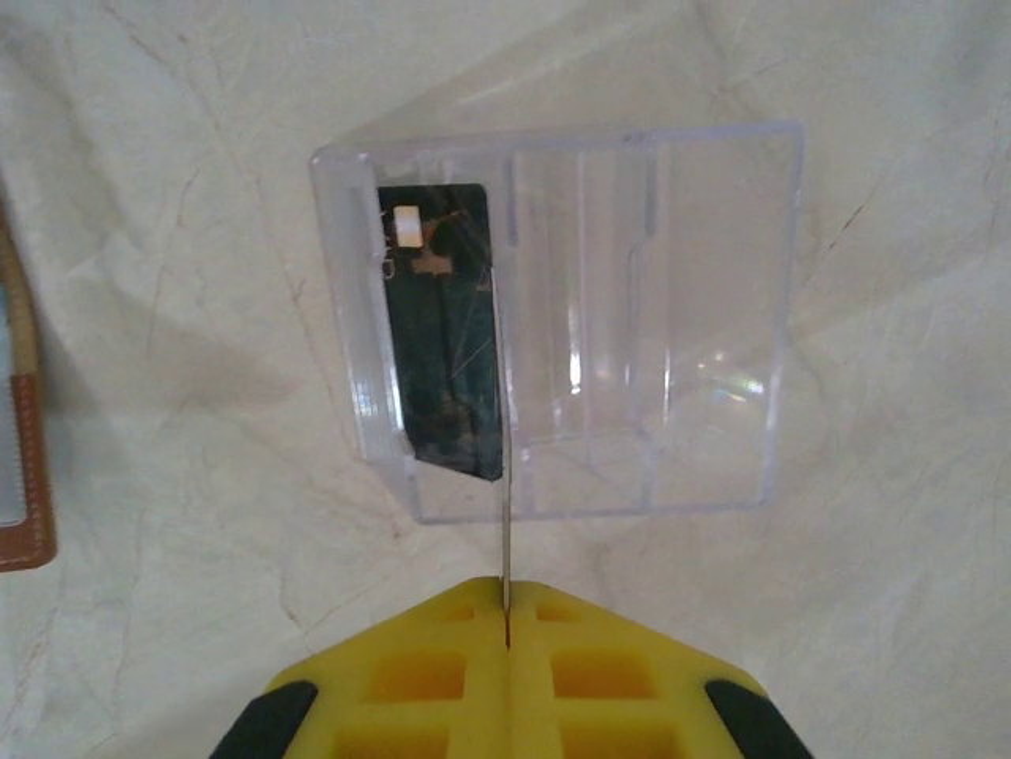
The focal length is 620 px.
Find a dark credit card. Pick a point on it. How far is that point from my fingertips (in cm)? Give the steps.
Where the fingertips would meet: pixel (508, 616), depth: about 9.3 cm
Dark credit card: pixel (436, 268), depth: about 16.4 cm
Forward = object depth - fingertip depth = 16.4 - 9.3 = 7.1 cm
Right of the fingertips: about -1.8 cm
Down from the fingertips: about -6.5 cm
Distance = sqrt(forward^2 + right^2 + down^2) = sqrt(7.1^2 + (-1.8)^2 + (-6.5)^2) = 9.8 cm
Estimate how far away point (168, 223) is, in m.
0.184
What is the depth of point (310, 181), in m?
0.186
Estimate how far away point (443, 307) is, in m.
0.167
